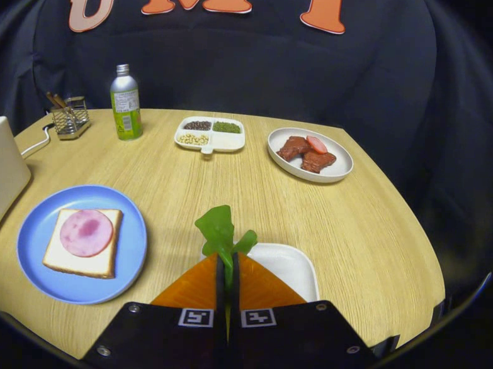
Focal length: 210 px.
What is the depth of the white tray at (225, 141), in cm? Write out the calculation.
Actual size ≈ 16.3 cm
Opposite edges: (174, 135), (244, 135)
Size in pixels = 244 - 174 = 70 px
Distance from the camera = focal length · actual size / size in pixels = 210 · 16.3 / 70 = 48.9 cm
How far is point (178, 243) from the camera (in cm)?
24.0
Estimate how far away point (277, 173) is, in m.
0.39
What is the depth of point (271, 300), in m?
0.08
